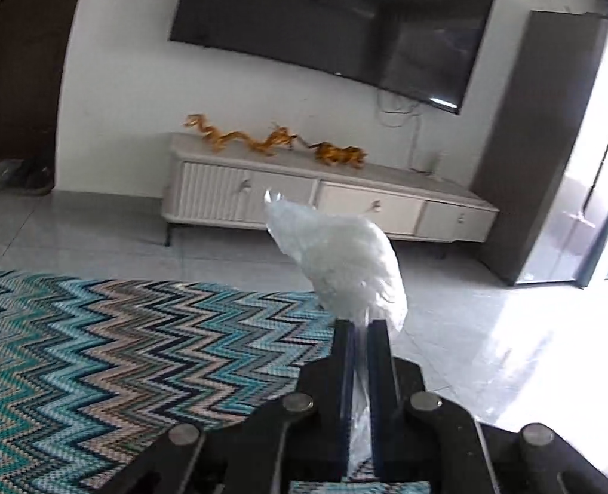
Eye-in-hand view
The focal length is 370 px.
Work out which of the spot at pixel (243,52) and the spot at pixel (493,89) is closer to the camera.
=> spot at pixel (243,52)
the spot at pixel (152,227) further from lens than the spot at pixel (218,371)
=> yep
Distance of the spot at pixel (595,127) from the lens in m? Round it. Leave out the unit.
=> 1.5
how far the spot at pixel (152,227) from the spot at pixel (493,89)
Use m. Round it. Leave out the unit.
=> 2.1
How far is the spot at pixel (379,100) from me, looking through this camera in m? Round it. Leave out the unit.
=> 1.8
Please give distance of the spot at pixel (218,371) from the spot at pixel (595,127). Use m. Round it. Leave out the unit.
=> 2.2
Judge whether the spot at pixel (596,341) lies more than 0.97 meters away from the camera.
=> yep
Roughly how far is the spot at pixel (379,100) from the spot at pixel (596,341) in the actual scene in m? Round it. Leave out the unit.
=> 1.8
